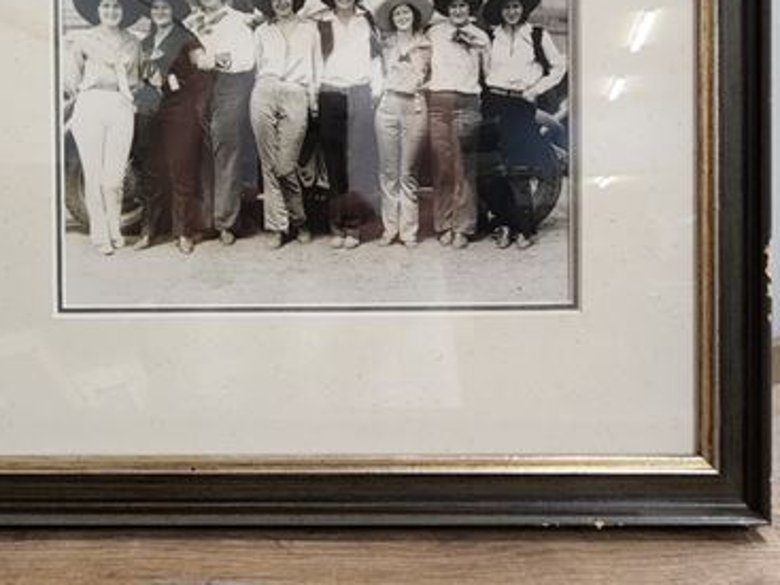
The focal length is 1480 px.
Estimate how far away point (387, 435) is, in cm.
70.4
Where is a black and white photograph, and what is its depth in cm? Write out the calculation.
Pixel: (315, 103)
Opposite edges: (56, 107), (570, 103)
Span in pixels = √((570 - 56)² + (107 - 103)²) = 514 px
True span ≈ 24.5 cm
Depth = focal length × true span / span in pixels = 1480 × 24.5 / 514 = 70.5 cm
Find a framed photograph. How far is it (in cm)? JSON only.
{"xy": [319, 120], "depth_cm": 70.3}
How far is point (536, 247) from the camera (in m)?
0.702
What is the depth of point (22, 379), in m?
0.706
